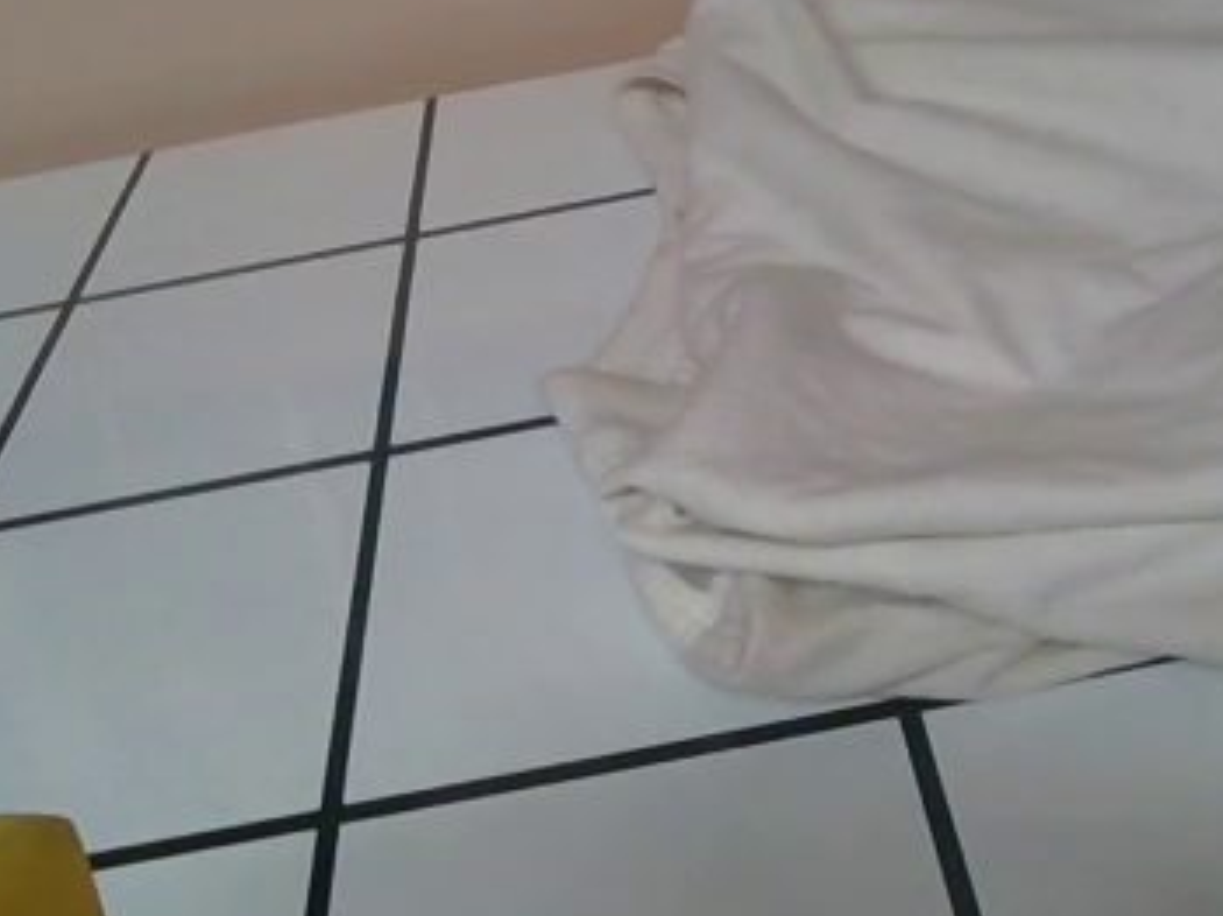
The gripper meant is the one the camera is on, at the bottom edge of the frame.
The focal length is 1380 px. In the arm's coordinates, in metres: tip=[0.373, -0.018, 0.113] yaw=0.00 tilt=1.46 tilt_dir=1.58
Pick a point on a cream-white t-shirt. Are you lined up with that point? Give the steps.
Cream-white t-shirt: at (1161, 361)
Spot straight below the gripper: below the image
Error right in the image: about 0.069 m
Error up in the image: about 0.167 m
Image right, in the arm's axes = (cos(yaw), sin(yaw)) = (cos(0.00), sin(0.00)) = (1.000, 0.000)
Image up, in the arm's axes = (-sin(yaw), cos(yaw)) = (0.000, 1.000)
Move = error right * image right + error up * image up = 0.069 * (1.000, 0.000) + 0.167 * (0.000, 1.000) = (0.069, 0.167) m
Goal = tip + move = (0.373, -0.018) + (0.069, 0.167) = (0.442, 0.149) m
Distance to move = sqrt(0.069^2 + 0.167^2) = 0.181 m
Lined up (within 0.02 m)? 0.181 >= 0.02, so no
